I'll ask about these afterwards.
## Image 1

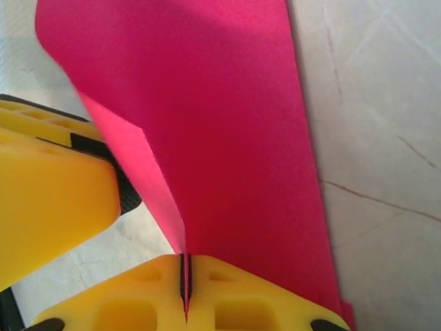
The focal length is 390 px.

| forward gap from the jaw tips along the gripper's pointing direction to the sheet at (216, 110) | 1.5 cm |
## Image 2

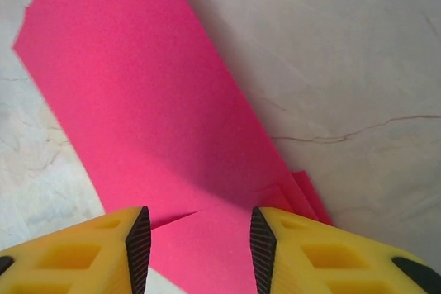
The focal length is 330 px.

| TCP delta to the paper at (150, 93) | 1.7 cm left, 2.8 cm up, 3.0 cm forward |
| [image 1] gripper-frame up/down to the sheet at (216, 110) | 3.7 cm up |
